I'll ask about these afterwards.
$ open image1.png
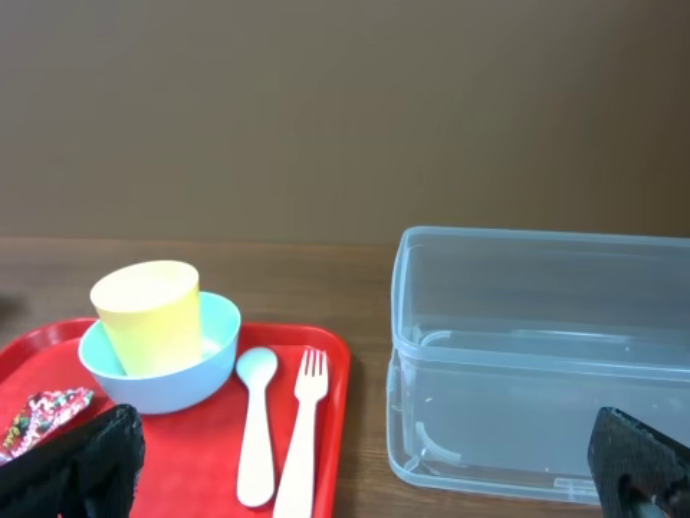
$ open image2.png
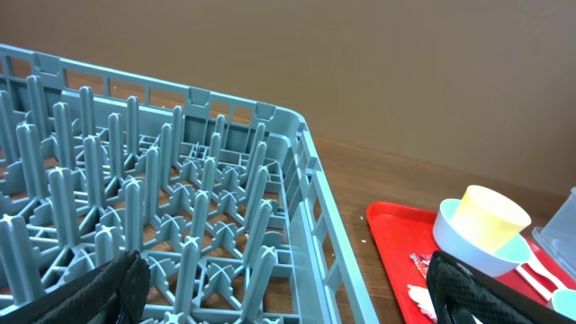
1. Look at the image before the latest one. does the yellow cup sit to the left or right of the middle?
Left
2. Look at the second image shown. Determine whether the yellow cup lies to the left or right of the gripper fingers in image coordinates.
Right
